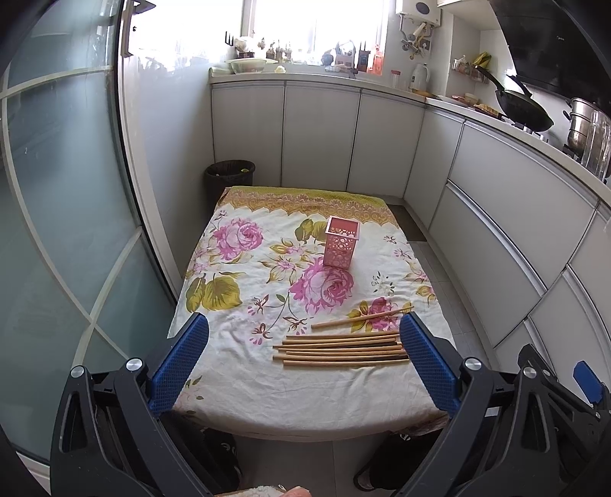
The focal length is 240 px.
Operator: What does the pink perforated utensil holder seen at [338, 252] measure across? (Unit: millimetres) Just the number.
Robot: 69
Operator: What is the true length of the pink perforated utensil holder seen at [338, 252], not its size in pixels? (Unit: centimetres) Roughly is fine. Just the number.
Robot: 12
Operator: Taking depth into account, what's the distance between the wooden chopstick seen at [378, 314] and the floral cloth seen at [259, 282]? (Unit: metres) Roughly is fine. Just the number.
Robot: 0.28
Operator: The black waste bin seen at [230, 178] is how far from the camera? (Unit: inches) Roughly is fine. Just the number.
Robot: 40
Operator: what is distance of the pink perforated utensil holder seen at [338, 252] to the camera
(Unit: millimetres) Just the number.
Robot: 562
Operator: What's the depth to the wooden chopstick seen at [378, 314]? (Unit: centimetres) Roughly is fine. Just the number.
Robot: 47
